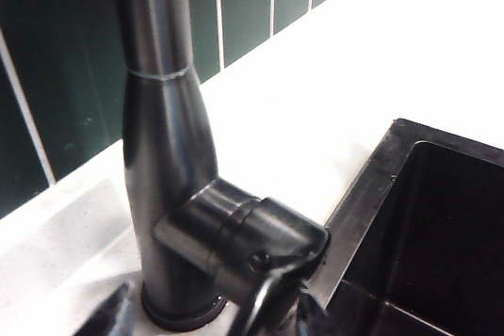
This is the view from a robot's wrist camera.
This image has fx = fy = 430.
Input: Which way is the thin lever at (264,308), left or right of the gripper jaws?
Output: Right
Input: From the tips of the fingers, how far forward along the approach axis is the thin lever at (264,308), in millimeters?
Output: 33 mm
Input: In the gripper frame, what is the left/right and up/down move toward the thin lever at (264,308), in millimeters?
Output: Right: 11 mm; down: 45 mm
